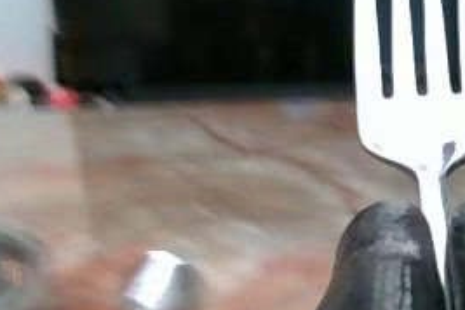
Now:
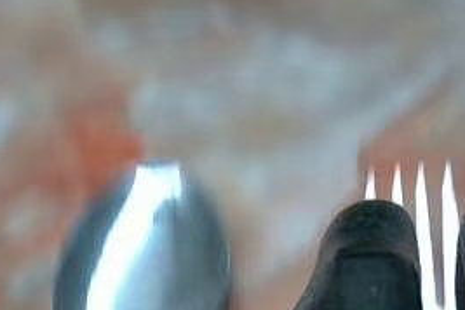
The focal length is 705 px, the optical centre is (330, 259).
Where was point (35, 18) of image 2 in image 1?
[109, 205]
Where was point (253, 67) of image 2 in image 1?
[224, 228]
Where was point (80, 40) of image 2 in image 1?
[135, 215]
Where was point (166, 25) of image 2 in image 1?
[180, 211]
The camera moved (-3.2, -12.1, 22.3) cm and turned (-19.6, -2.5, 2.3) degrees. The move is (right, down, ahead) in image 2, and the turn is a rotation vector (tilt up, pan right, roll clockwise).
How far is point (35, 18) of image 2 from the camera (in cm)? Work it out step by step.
Match in image 1: (109, 205)
Lens distortion: small
With the camera's turn undone = (109, 205) rotated by (19.6, 2.5, -2.3) degrees = (118, -43)
Disparity in x = 118 - 35 = 83 px
Pixels from centre = 118 - 330 = -212 px
Depth = (focal length · move right - pixels from centre · move ahead) / disparity = (705 · (-3.2) - (-212) · 22.3) / 83 = (-2256 - (-4727.6)) / 83 = 2471.6 / 83 = 29.8 cm
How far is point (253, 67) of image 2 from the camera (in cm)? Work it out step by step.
Match in image 1: (224, 228)
Lens distortion: small
With the camera's turn undone = (224, 228) rotated by (19.6, 2.5, -2.3) degrees = (242, -22)
Disparity in y = -22 - 67 = -89 px
Pixels from centre = -22 - 259 = -281 px
Depth = (focal length · move down - pixels from centre · move ahead) / disparity = (705 · (-12.1) - (-281) · 22.3) / (-89) = (-8530.5 - (-6266.3)) / (-89) = -2264.2 / (-89) = 25.4 cm
